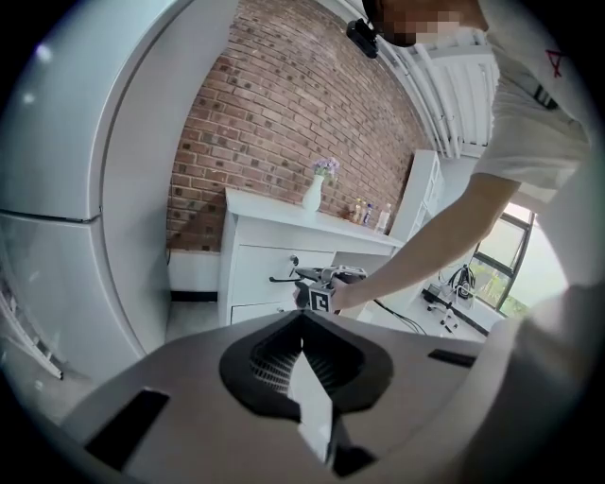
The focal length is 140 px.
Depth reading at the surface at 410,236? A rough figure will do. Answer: about 60 inches
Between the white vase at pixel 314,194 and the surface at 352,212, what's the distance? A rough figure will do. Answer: about 19 inches
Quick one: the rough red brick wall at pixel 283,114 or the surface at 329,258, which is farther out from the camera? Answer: the rough red brick wall at pixel 283,114
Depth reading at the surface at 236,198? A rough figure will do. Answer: about 13 inches
